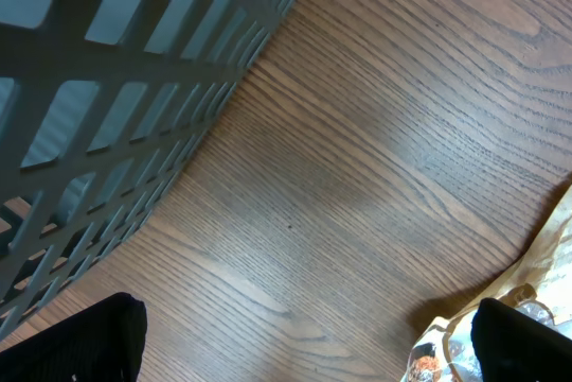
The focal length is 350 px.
Question: How far am I from the beige snack bag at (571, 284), measured at the fingertips? [cm] Round it.
Answer: 23 cm

